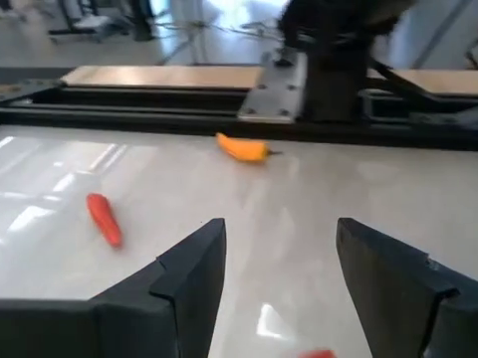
Please say distance from gripper finger tip until the orange stick @ (245, 149). Spell it out.
Answer: Sixteen centimetres
How far away does the red stick @ (103, 219) sit from the point where this was shot? Spell it out.
Answer: Twenty-two centimetres
What lateral correction lines the TCP up with the red stick @ (103, 219)? Spell it out.
Answer: Eleven centimetres left
